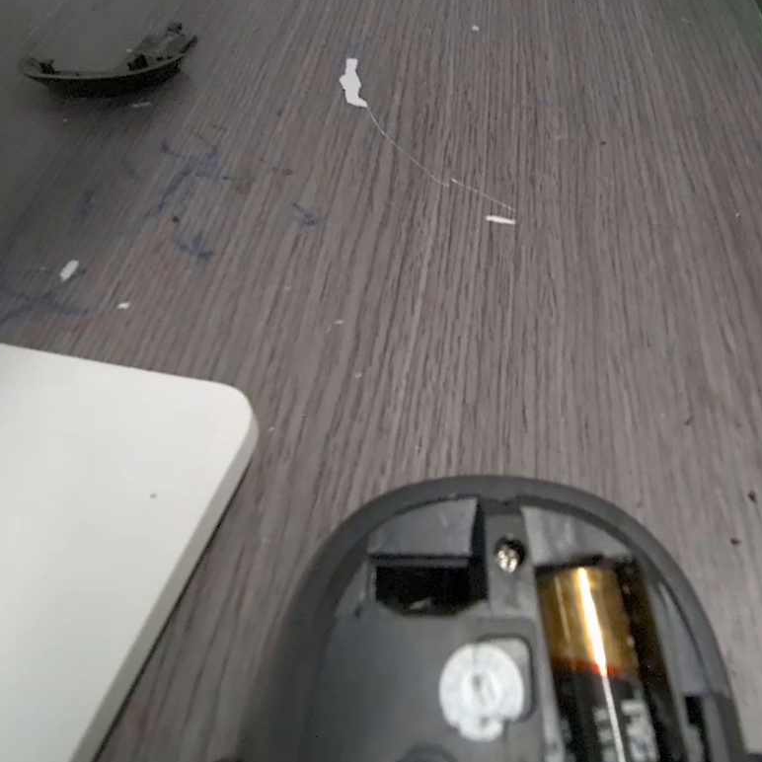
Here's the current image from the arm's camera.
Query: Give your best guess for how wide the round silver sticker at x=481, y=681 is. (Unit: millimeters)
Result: 10 mm
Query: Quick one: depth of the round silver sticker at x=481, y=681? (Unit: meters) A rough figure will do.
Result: 0.08 m
